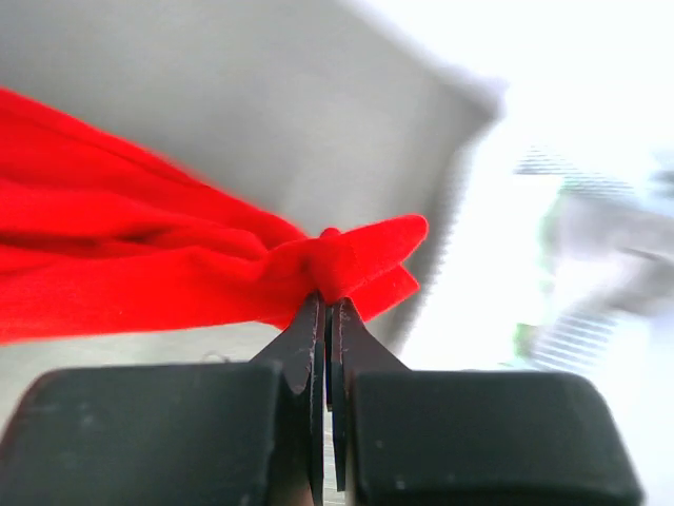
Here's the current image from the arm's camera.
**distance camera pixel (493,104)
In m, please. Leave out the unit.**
0.498

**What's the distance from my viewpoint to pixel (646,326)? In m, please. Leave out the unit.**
0.461

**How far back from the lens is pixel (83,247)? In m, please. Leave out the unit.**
0.259

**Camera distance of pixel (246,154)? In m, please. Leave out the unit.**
0.382

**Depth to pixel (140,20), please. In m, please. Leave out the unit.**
0.341

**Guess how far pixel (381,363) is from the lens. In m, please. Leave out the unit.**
0.084

